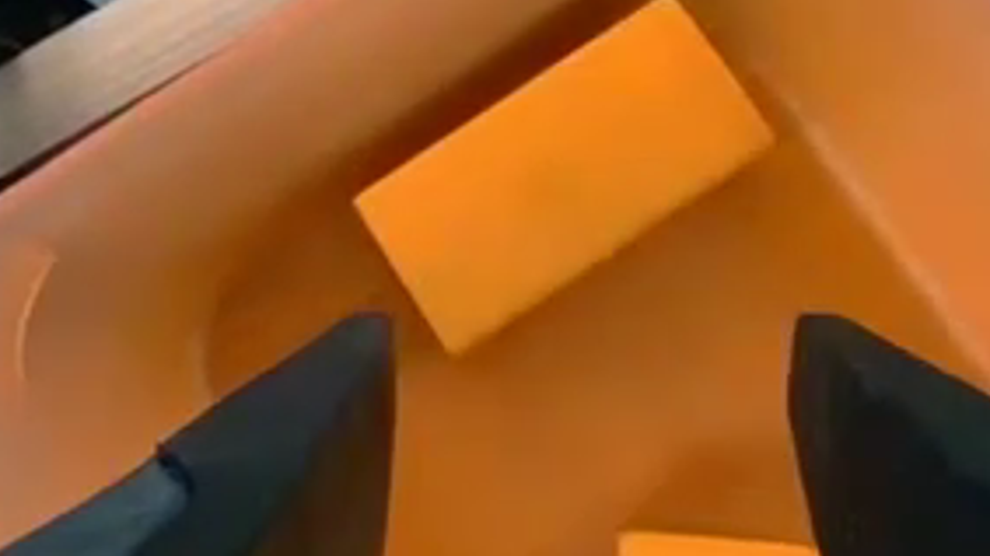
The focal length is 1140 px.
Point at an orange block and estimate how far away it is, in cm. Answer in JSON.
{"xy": [627, 127], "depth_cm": 17.6}
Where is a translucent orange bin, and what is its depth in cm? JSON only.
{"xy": [939, 215], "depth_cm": 17.4}
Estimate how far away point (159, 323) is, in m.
0.19
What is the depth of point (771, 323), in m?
0.18
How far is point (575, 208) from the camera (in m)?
0.17
